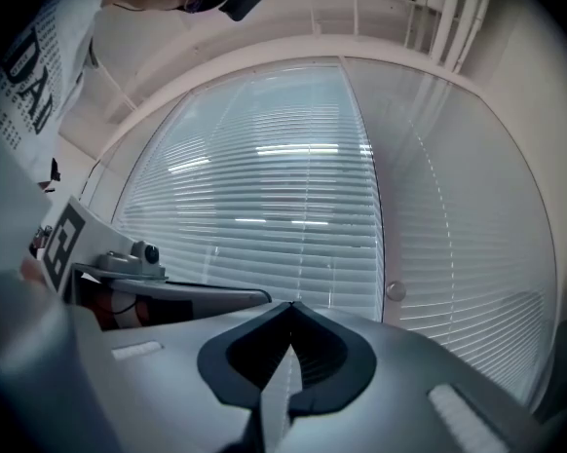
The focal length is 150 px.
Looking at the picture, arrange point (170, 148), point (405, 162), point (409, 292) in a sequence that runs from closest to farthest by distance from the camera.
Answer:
point (409, 292) → point (405, 162) → point (170, 148)

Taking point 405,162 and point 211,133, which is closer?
point 405,162

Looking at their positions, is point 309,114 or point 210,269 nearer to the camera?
point 210,269

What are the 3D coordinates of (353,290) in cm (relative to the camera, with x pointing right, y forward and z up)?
(12.1, 22.8, -11.2)

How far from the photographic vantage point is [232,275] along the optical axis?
0.287m

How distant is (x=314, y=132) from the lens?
1.192 ft

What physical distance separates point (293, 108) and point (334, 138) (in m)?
0.211

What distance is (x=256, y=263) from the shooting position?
0.283 m

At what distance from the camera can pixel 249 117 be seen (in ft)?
1.487

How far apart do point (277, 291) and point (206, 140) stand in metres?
0.549

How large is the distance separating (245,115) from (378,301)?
2.194 feet

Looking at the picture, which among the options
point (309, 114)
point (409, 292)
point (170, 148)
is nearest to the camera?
point (409, 292)

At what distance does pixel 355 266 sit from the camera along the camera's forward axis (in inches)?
9.47

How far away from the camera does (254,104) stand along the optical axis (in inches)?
18.96

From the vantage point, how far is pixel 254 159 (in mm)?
373

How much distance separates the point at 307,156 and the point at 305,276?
27.7 cm

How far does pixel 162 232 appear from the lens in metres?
0.367

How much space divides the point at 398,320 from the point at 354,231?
18.4 cm

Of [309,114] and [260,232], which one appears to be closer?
[260,232]

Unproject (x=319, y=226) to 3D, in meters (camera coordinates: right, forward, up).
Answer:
(0.069, 0.279, 0.000)

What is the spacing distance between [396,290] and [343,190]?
0.220 metres

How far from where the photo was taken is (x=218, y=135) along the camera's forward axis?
0.454 metres

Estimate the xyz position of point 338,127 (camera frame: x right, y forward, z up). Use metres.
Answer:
(0.151, 0.354, 0.281)
